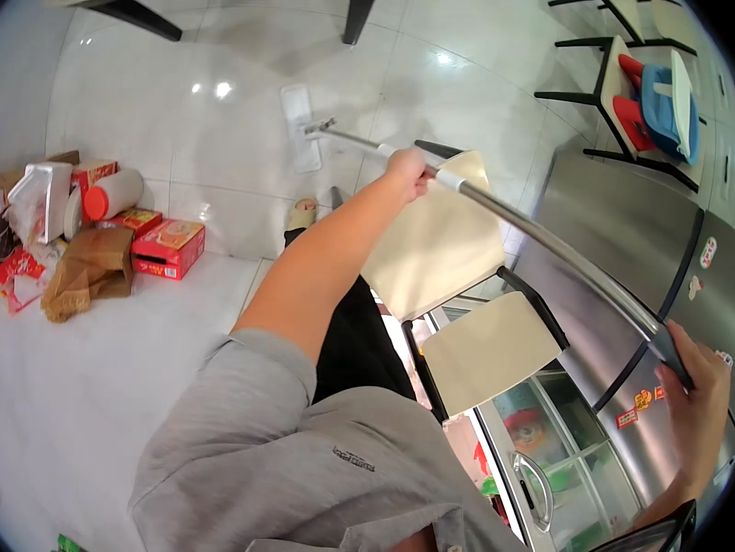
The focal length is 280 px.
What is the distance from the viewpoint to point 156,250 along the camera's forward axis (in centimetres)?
75.1

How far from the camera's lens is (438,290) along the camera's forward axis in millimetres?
909

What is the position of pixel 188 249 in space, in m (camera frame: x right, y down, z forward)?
(-0.656, -0.095, 0.888)

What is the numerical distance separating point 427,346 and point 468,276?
0.963 ft

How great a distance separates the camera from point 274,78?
798mm

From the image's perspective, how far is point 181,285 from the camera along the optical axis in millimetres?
799

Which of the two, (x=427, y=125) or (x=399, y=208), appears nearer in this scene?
(x=399, y=208)

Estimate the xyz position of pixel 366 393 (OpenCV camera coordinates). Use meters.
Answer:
(0.001, 0.187, 0.426)

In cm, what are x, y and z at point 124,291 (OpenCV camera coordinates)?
(-78.5, 5.6, 66.7)

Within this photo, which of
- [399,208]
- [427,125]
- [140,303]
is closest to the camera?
[399,208]

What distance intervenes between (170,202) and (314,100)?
2.376 feet

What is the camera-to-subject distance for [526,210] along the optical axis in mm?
1204

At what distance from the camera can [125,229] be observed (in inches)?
30.26

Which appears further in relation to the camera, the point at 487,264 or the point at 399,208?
the point at 487,264

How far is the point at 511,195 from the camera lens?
1145 mm

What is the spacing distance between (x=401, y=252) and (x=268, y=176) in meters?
0.589

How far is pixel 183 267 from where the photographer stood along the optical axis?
86.8cm

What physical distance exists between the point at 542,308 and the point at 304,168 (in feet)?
3.011

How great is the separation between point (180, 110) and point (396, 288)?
1.047 meters

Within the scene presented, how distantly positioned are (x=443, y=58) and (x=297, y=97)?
0.614m

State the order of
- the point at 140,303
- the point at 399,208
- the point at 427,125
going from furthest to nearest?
the point at 427,125 → the point at 140,303 → the point at 399,208

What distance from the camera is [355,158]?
3.369 feet
